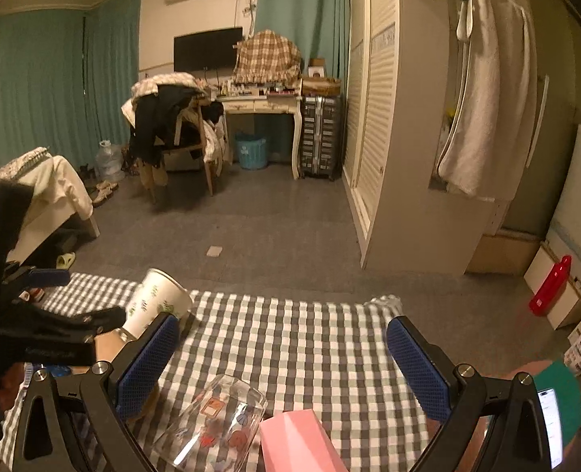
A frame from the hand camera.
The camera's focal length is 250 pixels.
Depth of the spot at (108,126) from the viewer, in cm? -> Roughly 237.3 cm
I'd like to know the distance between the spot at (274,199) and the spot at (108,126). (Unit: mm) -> Roughly 2607 mm
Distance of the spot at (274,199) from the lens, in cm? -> Roughly 174.4 cm
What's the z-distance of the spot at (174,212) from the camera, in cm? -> Roughly 156.0 cm
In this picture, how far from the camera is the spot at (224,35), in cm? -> Roughly 173.6 cm
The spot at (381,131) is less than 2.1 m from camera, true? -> Yes
